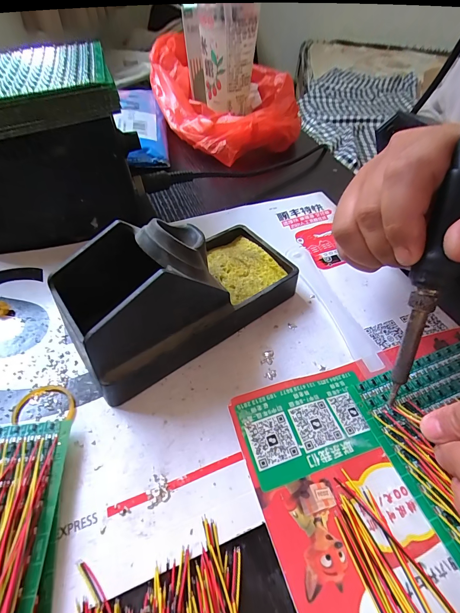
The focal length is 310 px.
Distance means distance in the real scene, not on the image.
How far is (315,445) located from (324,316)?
0.310ft

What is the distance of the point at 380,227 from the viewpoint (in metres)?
0.161

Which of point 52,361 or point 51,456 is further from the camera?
point 52,361

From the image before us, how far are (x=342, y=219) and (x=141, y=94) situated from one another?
391mm

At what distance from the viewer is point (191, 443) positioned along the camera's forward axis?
0.560ft

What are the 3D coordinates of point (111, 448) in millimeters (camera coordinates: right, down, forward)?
(-64, 77, 169)

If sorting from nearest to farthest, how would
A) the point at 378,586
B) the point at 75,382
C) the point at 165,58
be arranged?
the point at 378,586, the point at 75,382, the point at 165,58

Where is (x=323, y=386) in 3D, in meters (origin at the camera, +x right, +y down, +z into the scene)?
(0.057, 0.049, 0.190)

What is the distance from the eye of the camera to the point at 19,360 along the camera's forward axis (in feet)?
0.649

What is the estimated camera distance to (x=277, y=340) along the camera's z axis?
21.6 centimetres

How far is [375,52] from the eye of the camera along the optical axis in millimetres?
1267

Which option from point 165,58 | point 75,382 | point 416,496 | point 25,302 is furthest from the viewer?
point 165,58

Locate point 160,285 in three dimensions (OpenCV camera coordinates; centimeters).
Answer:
(-3.5, -1.0, 15.6)

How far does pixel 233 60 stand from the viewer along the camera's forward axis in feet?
1.139

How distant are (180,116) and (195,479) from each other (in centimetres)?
39.4

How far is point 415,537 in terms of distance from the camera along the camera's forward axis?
14.5 cm

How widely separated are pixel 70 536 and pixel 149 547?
0.121 ft

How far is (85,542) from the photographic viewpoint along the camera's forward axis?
0.467ft

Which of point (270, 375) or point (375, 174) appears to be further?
point (270, 375)

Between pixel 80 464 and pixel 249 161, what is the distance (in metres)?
0.346

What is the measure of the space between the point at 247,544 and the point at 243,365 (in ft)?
0.304

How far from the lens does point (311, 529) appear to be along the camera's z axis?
0.146m

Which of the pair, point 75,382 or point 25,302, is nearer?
point 75,382
